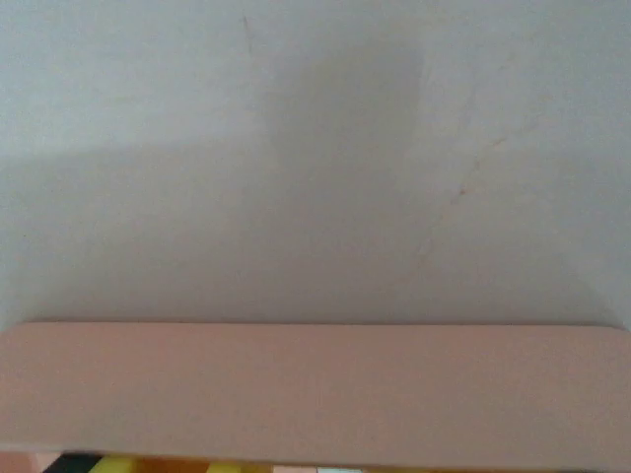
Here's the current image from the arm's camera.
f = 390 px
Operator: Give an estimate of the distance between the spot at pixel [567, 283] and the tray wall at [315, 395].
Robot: About 63 millimetres apart.
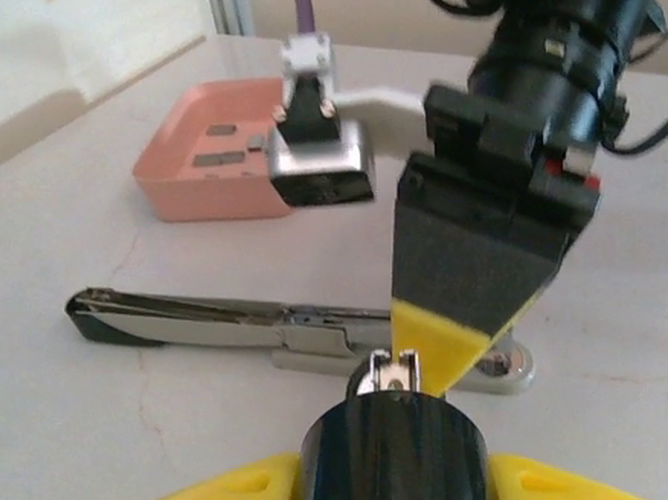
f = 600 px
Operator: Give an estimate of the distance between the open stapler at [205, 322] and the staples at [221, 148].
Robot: About 258 millimetres apart.
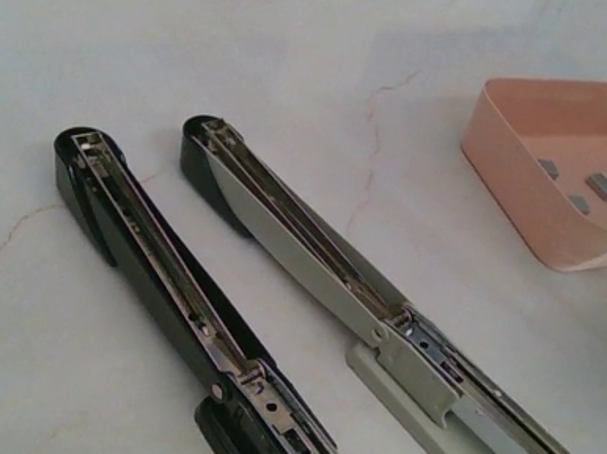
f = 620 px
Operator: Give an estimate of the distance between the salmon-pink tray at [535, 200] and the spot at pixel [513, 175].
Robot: About 23 millimetres apart.
